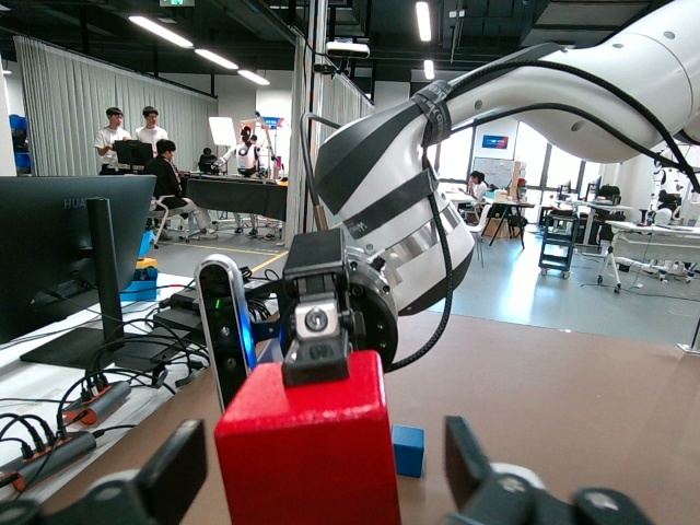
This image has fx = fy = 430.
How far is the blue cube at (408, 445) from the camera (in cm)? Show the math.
True size: about 7.2 cm
Endpoints: (408, 426), (408, 476)
Apparent size = 476 - 426 = 50 px
Depth = focal length * true size / apparent size = 430 * 7.2 / 50 = 61.9 cm
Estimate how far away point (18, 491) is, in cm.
55.1
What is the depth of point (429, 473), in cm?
65.0
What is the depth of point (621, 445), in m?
0.753
